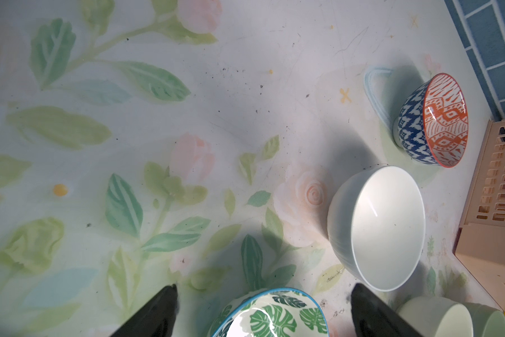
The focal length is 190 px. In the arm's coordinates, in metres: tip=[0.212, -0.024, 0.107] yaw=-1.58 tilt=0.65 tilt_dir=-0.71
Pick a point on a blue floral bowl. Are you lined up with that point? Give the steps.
Blue floral bowl: pixel (281, 311)
Spot straight below the gripper: (218, 236)
Gap right in the picture ≈ 0.061 m
Gap up in the picture ≈ -0.075 m
Picture right, in the arm's axes = (cos(yaw), sin(yaw)) = (cos(-1.58), sin(-1.58)) = (-0.009, -1.000)
Picture up, in the arm's axes = (-sin(yaw), cos(yaw)) = (1.000, -0.009)
Move = gap right × picture right + gap up × picture up = 0.061 × (-0.009, -1.000) + (-0.075) × (1.000, -0.009) = (-0.076, -0.060) m
Goal = tip + move = (0.212, -0.024) + (-0.076, -0.060) = (0.136, -0.084) m
Length of the move = √((-0.076)² + (-0.060)²) = 0.097 m
Lined up (within 0.02 m)? 0.097 ≥ 0.02, so no
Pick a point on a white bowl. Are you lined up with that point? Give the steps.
White bowl: pixel (376, 208)
Spot straight below the gripper: (218, 236)
Gap right in the picture ≈ 0.199 m
Gap up in the picture ≈ 0.016 m
Picture right, in the arm's axes = (cos(yaw), sin(yaw)) = (cos(-1.58), sin(-1.58)) = (-0.009, -1.000)
Picture up, in the arm's axes = (-sin(yaw), cos(yaw)) = (1.000, -0.009)
Move = gap right × picture right + gap up × picture up = 0.199 × (-0.009, -1.000) + 0.016 × (1.000, -0.009) = (0.014, -0.199) m
Goal = tip + move = (0.212, -0.024) + (0.014, -0.199) = (0.226, -0.223) m
Length of the move = √(0.014² + (-0.199)²) = 0.199 m
Lined up (within 0.02 m)? 0.199 ≥ 0.02, so no
